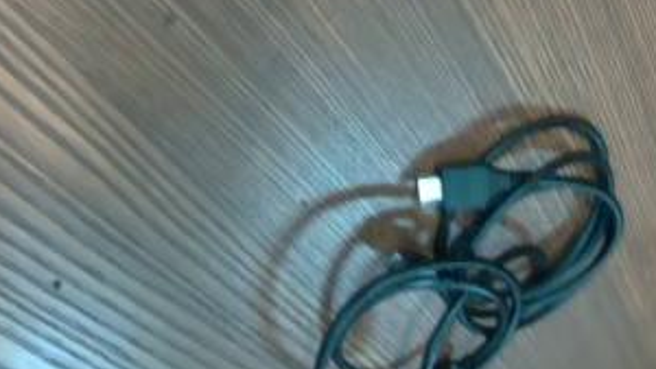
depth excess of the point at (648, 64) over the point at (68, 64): 4 in.
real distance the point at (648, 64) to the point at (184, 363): 10 in.
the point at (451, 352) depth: 15 in.
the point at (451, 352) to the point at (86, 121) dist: 10 in.
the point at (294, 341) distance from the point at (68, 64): 7 in.
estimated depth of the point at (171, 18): 9 in.
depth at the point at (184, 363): 12 in.
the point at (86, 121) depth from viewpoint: 9 in.
